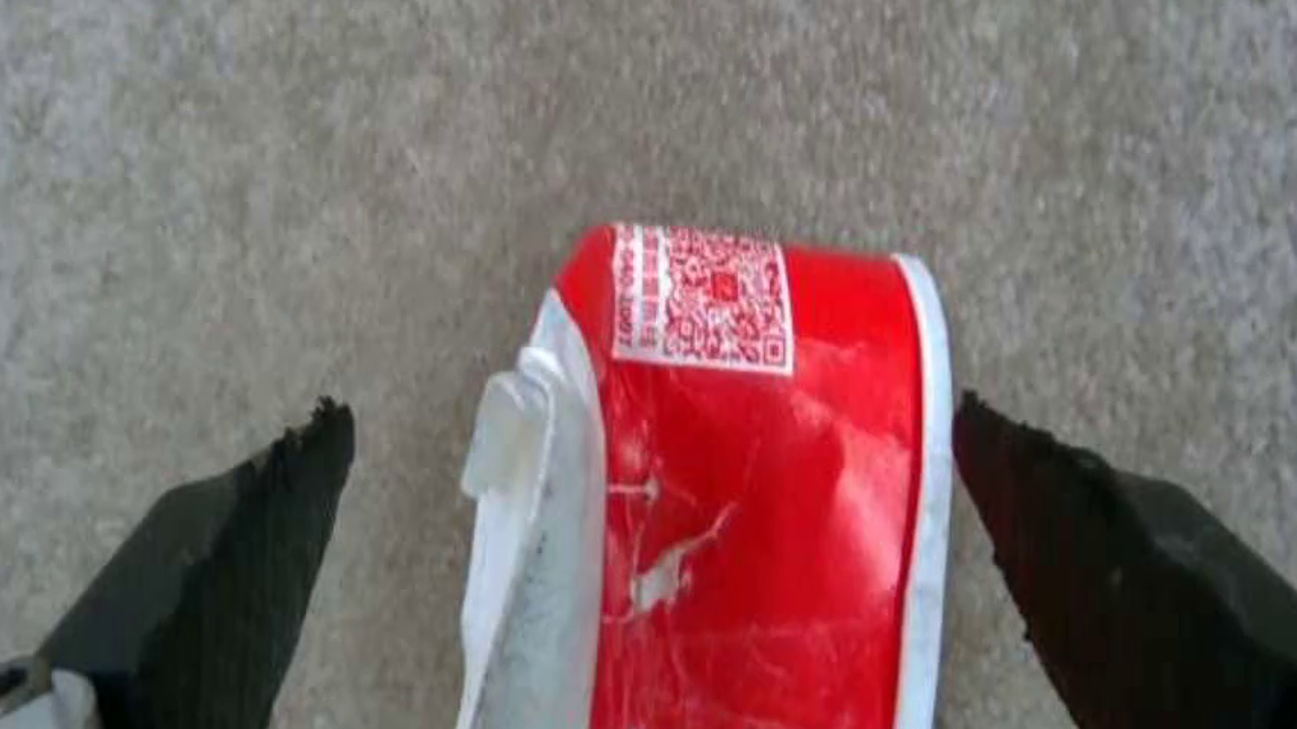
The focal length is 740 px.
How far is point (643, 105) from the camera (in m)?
0.186
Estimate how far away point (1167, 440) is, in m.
0.156
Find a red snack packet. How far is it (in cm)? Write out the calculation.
Position in the image: (711, 459)
Edge pixels: (471, 562), (942, 591)
Apparent span = sqrt((942 - 471)^2 + (591 - 562)^2) = 472 px
Actual span: about 9.7 cm
Distance from the camera = focal length * actual span / apparent span = 740 * 9.7 / 472 = 15.2 cm
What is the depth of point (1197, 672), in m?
0.078
